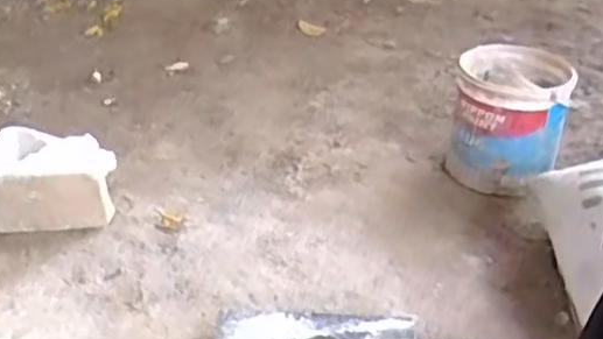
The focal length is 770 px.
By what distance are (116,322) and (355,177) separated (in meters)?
0.47

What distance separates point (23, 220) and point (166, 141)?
1.090ft

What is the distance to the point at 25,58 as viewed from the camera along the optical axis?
1611 millimetres

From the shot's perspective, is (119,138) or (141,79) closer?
(119,138)

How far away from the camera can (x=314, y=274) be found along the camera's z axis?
3.527 ft

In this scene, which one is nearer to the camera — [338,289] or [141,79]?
[338,289]

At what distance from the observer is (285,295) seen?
3.423ft

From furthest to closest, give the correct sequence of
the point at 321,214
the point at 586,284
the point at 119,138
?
1. the point at 119,138
2. the point at 321,214
3. the point at 586,284

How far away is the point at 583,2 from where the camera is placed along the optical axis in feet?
6.19

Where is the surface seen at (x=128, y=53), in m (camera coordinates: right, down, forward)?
(-0.375, -0.253, 1.669)

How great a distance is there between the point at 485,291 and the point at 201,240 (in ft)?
1.33

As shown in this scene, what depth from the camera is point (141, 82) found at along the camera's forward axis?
153.7cm

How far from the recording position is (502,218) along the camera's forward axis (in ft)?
3.93

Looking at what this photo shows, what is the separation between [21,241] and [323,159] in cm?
50.3

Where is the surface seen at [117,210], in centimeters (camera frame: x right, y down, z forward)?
(-27.8, 6.2, 115.8)

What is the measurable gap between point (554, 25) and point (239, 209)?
1033 millimetres

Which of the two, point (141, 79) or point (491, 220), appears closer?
point (491, 220)

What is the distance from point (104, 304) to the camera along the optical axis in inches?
39.99

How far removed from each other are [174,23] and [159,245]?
2.886ft

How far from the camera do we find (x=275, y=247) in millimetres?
1116

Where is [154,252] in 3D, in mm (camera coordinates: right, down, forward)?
(-211, 119, 1106)

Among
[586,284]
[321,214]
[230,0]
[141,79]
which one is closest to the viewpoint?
[586,284]

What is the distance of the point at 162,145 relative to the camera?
135.7cm
